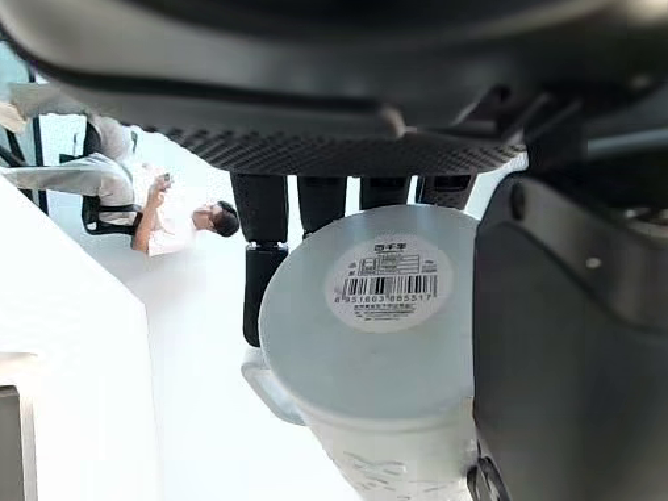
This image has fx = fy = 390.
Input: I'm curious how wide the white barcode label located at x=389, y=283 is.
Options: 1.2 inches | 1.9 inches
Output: 1.2 inches
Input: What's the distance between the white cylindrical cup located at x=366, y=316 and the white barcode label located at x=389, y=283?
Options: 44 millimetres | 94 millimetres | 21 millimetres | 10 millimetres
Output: 10 millimetres
